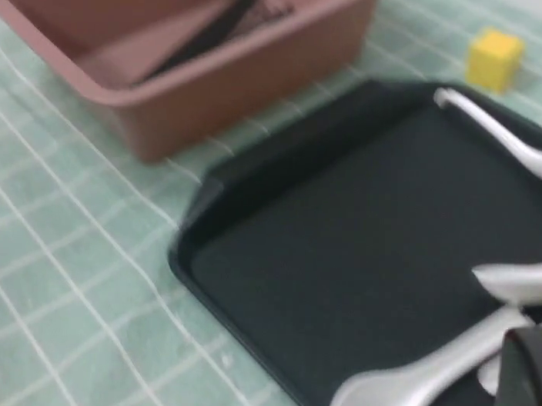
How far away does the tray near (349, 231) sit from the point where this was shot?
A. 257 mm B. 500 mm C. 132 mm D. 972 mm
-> B
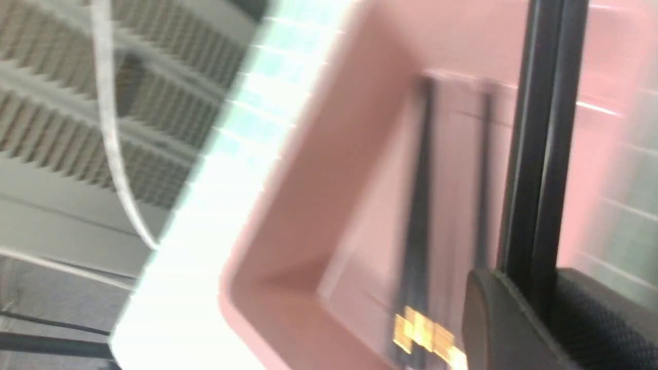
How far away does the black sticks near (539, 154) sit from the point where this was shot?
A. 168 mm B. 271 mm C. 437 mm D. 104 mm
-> D
